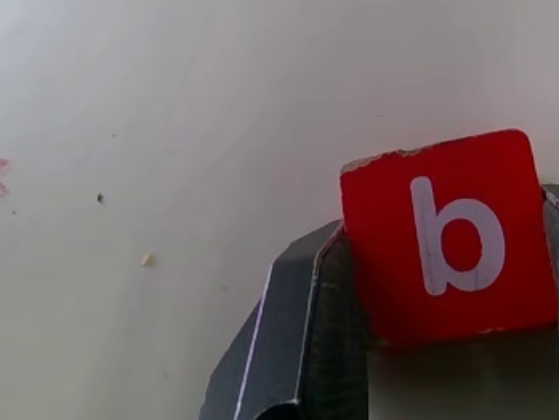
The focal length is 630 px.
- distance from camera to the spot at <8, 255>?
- 136 mm
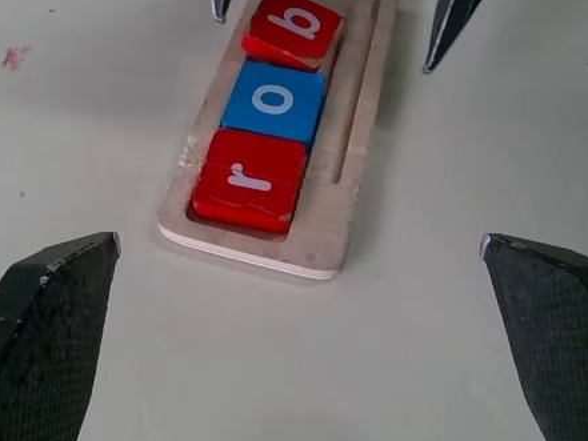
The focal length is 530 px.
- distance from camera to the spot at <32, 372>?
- 64 mm
